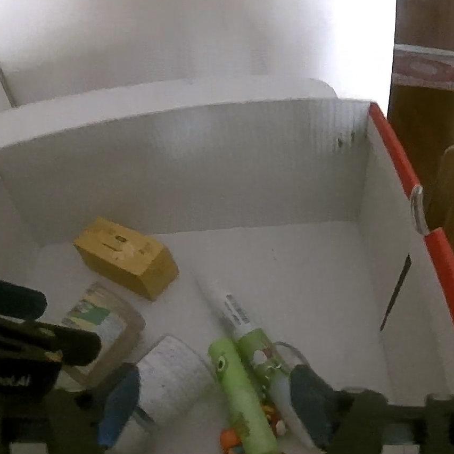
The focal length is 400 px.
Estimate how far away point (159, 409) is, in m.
0.194
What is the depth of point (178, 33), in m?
0.996
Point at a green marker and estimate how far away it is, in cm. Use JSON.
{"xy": [249, 422], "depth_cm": 18.6}
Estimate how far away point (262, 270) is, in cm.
28.0
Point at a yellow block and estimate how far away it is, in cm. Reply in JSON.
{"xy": [131, 258], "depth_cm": 26.2}
